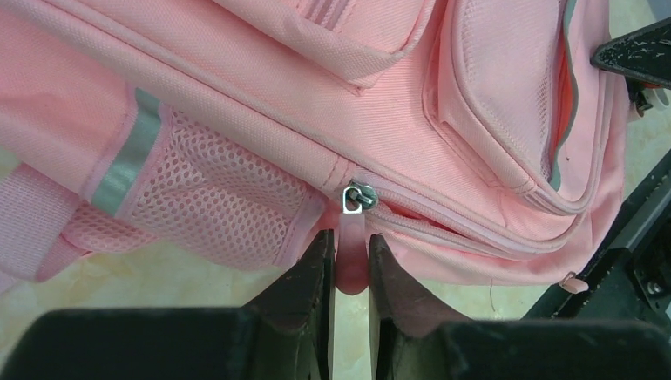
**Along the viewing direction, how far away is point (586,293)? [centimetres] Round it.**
That's 36 centimetres.

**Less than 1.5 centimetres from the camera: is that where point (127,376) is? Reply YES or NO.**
NO

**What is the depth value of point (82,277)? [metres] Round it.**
Depth: 0.19 metres.

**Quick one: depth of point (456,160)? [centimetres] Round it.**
Close to 18 centimetres.

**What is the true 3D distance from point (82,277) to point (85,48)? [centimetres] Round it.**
13 centimetres

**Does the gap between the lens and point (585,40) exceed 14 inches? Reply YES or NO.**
NO

